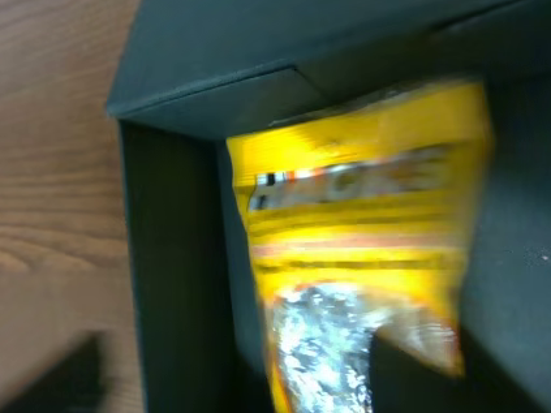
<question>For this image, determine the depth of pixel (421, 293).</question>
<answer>It's 16.4cm away.</answer>
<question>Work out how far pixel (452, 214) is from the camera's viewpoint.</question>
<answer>I'd estimate 17.1cm.</answer>
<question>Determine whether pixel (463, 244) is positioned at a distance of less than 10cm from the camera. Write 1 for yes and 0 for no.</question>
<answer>0</answer>
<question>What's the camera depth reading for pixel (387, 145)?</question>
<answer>It's 18.0cm away.</answer>
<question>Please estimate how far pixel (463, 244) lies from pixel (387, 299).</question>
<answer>Around 4.2cm.</answer>
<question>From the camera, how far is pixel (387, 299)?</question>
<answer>Maybe 16.8cm.</answer>
